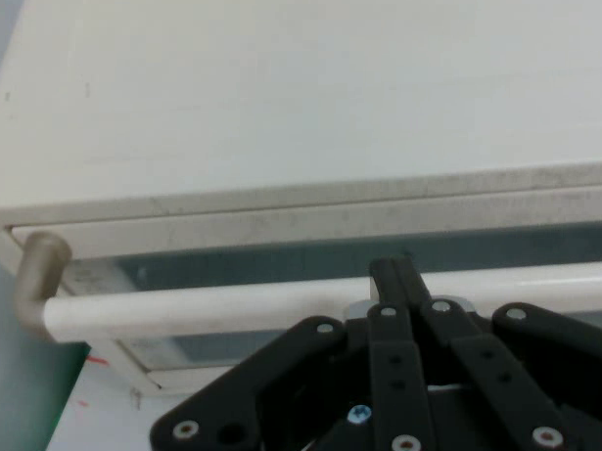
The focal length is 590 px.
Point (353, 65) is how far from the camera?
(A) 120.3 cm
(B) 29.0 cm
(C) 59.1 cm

(B)

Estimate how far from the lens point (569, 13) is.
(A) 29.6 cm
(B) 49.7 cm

(A)

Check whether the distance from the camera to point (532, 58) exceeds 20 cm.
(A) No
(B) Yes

(B)

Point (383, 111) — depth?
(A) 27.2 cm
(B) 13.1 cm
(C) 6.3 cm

(A)

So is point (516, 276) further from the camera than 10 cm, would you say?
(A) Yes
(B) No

(A)

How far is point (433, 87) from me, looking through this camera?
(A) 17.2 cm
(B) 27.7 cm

(B)

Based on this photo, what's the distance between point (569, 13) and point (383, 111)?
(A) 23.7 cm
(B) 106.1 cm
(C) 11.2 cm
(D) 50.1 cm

(C)

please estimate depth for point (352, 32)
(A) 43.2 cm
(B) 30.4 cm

(B)

